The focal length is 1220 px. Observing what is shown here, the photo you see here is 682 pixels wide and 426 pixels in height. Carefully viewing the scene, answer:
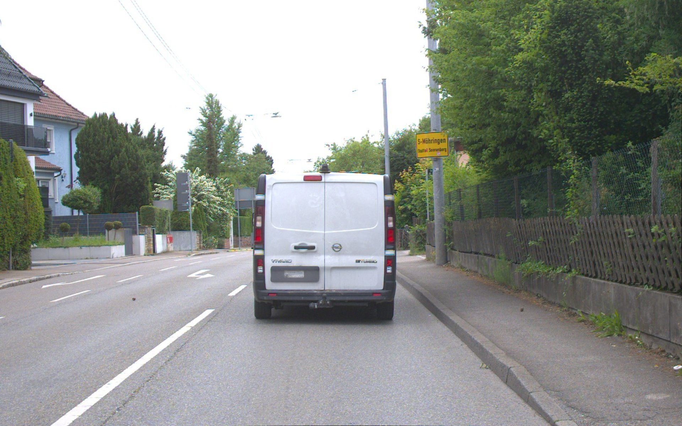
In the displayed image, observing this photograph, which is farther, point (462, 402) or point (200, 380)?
point (200, 380)

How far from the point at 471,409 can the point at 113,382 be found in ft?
10.4

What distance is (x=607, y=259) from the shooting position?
13.4m

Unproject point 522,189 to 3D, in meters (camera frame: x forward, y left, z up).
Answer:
(22.54, -3.41, 0.35)

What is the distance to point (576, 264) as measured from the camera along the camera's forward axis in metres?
15.0

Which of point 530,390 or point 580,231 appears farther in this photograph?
point 580,231

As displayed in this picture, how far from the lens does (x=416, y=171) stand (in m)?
62.0

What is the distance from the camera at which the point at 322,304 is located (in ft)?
48.5

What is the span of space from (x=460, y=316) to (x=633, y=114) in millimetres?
3340

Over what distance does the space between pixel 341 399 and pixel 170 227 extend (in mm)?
54289

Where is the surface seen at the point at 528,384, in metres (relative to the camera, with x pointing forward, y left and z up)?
(9.60, -1.50, -1.38)

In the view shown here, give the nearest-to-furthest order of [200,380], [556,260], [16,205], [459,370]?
[200,380]
[459,370]
[556,260]
[16,205]

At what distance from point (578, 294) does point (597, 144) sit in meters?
1.99

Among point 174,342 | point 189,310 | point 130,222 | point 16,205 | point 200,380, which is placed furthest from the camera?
point 130,222

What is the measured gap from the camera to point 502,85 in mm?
18206

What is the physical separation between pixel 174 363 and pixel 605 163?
5444 millimetres

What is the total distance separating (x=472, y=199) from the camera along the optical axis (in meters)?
26.2

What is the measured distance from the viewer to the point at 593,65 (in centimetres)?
1504

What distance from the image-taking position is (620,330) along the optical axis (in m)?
12.1

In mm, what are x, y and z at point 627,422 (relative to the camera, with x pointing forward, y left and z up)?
(8118, -1922, -1419)

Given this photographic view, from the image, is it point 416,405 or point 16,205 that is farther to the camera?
point 16,205

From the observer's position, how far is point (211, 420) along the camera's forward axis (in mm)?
8524

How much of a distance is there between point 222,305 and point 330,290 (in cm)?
407
